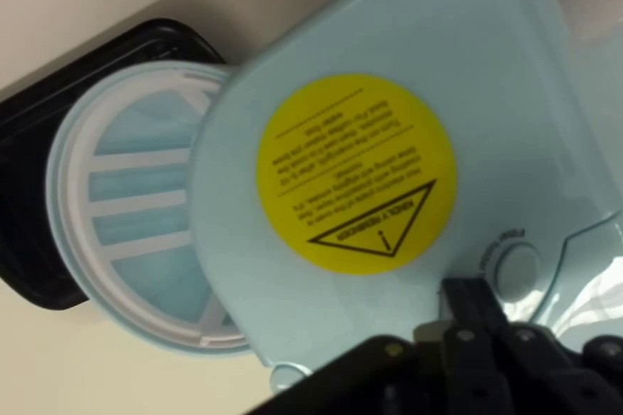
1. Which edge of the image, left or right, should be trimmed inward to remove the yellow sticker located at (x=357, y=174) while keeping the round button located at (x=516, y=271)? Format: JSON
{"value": "left"}
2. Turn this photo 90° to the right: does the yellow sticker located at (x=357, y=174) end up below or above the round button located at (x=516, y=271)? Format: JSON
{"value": "above"}
